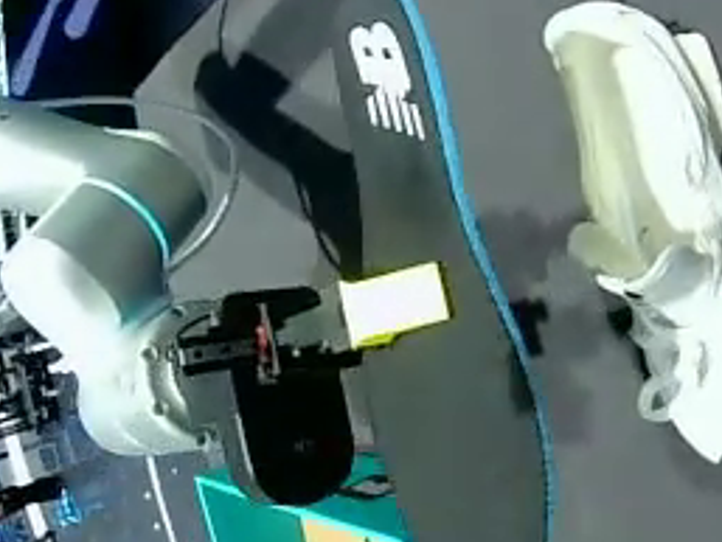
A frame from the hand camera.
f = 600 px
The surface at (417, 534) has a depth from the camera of 9.2 in.
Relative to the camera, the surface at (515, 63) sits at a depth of 17.7 in.
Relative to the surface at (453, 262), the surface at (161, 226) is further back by 8.4 in.
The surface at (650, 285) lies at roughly 9.3 in from the camera.
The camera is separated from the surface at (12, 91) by 82.5 in.
